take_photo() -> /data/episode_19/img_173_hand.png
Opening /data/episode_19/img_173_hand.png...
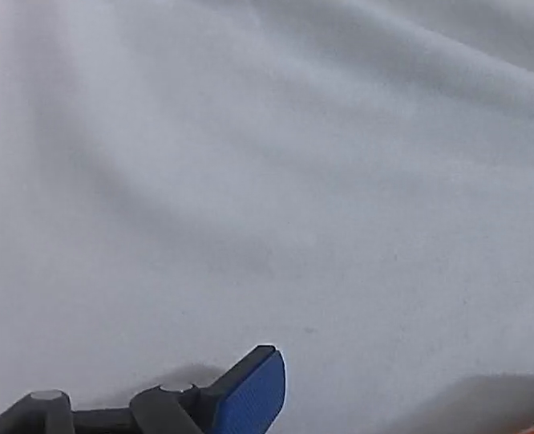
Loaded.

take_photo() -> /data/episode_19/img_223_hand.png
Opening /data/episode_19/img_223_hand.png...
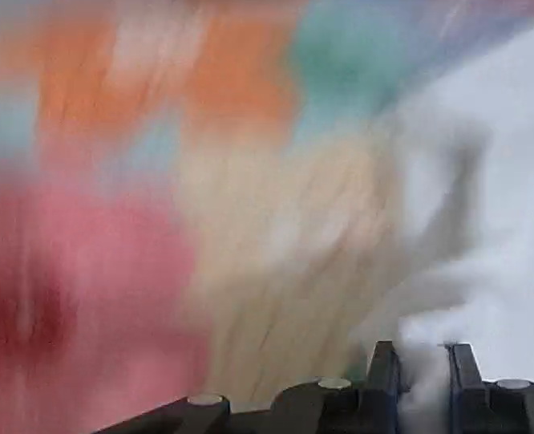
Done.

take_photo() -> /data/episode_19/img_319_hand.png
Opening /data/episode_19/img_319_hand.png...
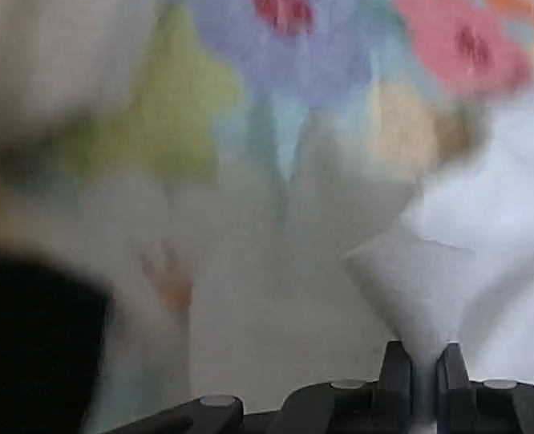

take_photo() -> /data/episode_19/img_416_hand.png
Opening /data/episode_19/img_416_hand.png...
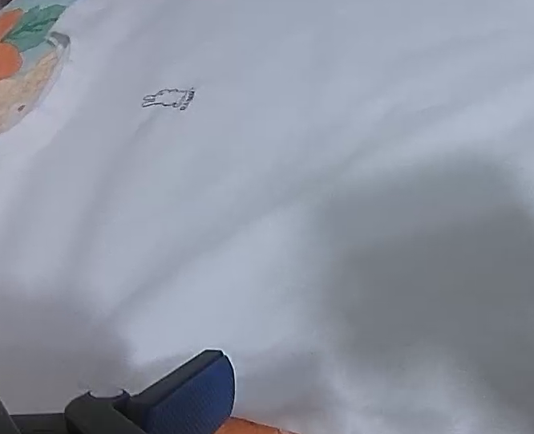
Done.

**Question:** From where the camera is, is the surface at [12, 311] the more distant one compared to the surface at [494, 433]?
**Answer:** Yes.

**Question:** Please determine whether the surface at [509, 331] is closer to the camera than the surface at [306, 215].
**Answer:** Yes.

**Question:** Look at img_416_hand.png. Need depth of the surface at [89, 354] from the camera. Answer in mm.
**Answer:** Approx. 353mm.

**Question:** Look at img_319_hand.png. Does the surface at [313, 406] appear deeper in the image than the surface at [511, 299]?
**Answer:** No.

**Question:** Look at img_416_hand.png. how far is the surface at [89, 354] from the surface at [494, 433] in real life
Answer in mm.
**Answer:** Approx. 238mm.

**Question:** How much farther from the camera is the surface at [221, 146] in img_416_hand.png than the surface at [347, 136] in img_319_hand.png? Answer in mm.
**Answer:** 72mm.

